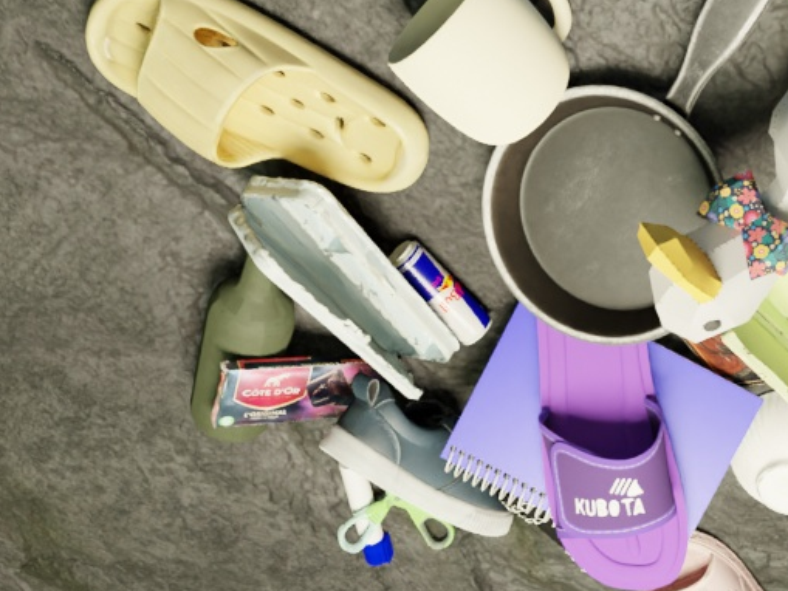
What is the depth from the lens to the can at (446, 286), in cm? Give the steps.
Opposite edges: (402, 243), (483, 336)
Actual size parallel to the image plane: about 10.0 cm
Size in the image = sqrt((483 - 402)^2 + (336 - 243)^2) = 123 px
Focal length: about 1420 px
Distance = focal length * actual size / size in the image = 1420 * 10.0 / 123 = 115.4 cm
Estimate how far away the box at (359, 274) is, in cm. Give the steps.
Opposite edges: (249, 180), (450, 360)
Actual size parallel to the image plane: about 21.1 cm
Size in the image = sqrt((450 - 249)^2 + (360 - 180)^2) = 270 px
Distance = focal length * actual size / size in the image = 1420 * 21.1 / 270 = 111.0 cm
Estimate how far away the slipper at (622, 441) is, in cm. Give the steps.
Opposite edges: (576, 338), (628, 590)
Actual size parallel to the image plane: about 19.7 cm
Size in the image = sqrt((628 - 576)^2 + (590 - 338)^2) = 257 px
Distance = focal length * actual size / size in the image = 1420 * 19.7 / 257 = 108.8 cm
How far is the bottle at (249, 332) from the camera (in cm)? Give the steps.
Opposite edges: (265, 275), (213, 437)
Actual size parallel to the image plane: about 14.2 cm
Size in the image = sqrt((265 - 213)^2 + (437 - 275)^2) = 170 px
Distance = focal length * actual size / size in the image = 1420 * 14.2 / 170 = 118.6 cm
